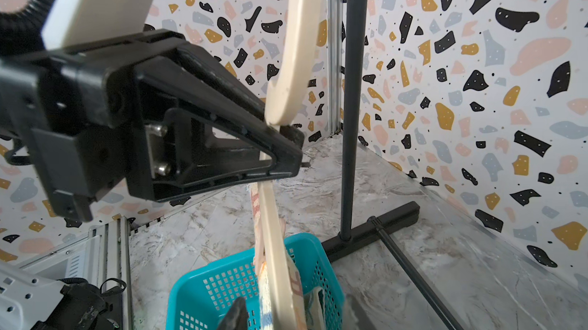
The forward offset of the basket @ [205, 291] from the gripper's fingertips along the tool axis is 232 millimeters.
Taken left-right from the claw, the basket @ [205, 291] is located 163 millimeters left.
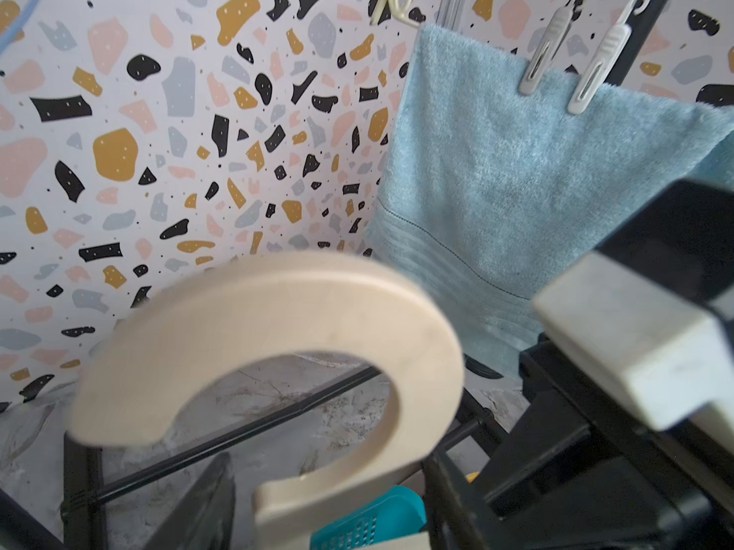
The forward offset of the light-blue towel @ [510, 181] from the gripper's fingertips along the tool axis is 268 millimeters.
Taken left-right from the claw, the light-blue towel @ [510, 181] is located 179 millimeters right.
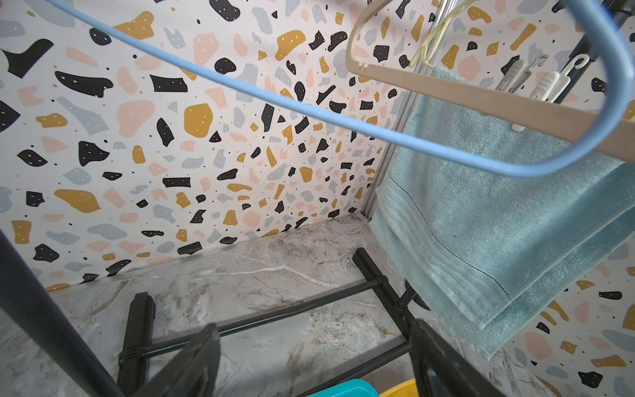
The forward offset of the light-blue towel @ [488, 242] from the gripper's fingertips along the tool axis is 184 millimeters.
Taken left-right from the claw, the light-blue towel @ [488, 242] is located 236 millimeters right.
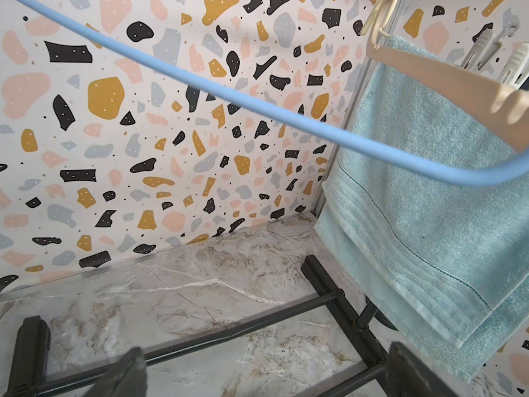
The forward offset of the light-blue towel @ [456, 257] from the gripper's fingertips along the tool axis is 196 millimeters.
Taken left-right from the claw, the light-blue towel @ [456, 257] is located 221 millimeters right.
